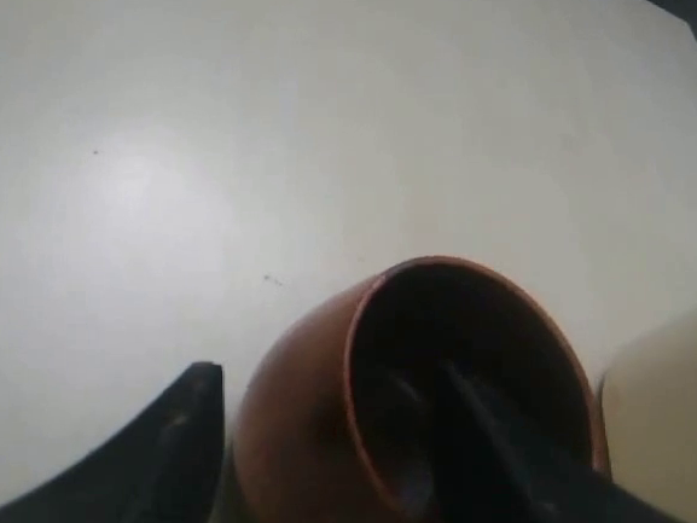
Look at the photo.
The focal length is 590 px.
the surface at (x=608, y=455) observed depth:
24 cm
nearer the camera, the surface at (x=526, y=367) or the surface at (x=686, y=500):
the surface at (x=526, y=367)
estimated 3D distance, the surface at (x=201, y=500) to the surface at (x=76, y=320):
9 cm
